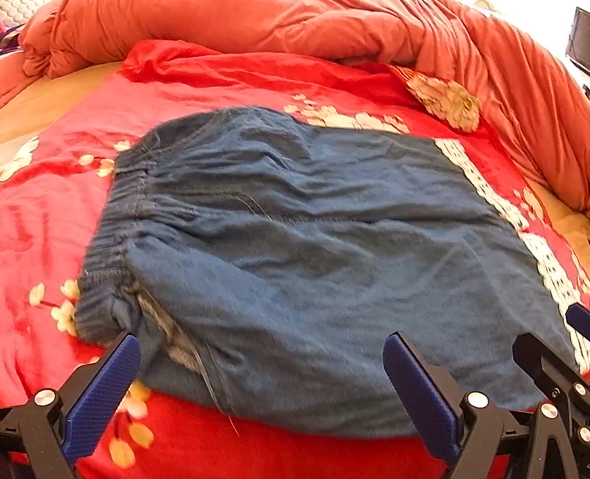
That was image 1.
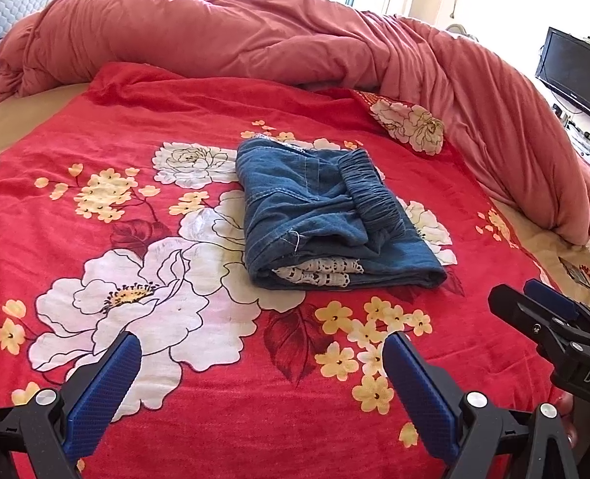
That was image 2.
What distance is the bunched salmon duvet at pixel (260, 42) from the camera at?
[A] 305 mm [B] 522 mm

[B]

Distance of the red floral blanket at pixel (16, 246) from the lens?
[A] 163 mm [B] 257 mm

[A]

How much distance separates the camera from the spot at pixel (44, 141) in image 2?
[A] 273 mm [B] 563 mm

[A]

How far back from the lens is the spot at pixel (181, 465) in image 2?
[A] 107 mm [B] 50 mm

[A]

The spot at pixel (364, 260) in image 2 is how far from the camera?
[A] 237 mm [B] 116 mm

[A]

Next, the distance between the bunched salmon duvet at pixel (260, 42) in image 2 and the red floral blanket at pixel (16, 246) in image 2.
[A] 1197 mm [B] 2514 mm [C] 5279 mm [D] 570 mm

[D]

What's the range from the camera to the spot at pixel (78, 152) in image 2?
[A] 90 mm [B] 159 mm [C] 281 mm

[C]

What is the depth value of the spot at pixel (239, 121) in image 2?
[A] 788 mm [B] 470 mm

[B]

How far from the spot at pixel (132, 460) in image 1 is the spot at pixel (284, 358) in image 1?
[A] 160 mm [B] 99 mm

[B]

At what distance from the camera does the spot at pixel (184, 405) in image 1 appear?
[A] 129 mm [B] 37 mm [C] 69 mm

[A]

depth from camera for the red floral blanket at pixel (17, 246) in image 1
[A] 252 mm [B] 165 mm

[B]

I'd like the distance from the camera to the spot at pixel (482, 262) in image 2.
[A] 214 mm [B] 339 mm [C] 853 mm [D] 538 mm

[B]

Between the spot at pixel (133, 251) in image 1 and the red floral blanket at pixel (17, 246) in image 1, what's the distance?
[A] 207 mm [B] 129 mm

[B]

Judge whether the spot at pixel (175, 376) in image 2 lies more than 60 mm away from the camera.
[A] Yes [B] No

[A]

